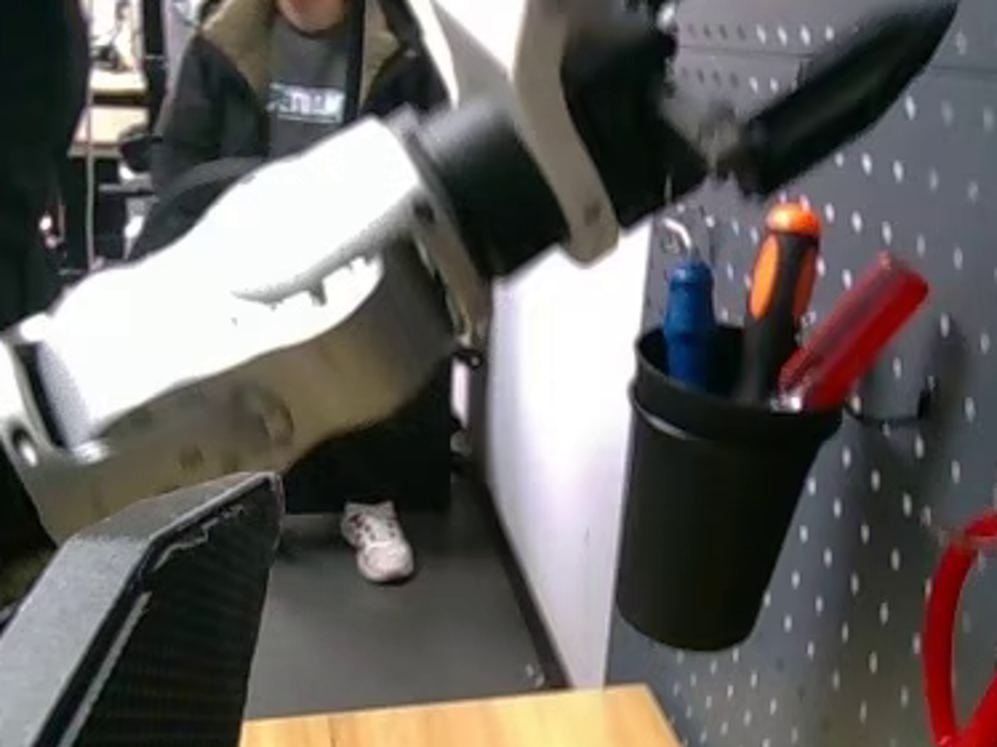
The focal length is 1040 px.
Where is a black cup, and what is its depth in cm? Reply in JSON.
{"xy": [721, 446], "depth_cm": 38.5}
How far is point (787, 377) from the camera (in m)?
0.388
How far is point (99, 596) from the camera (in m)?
0.072
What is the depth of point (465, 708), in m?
0.656
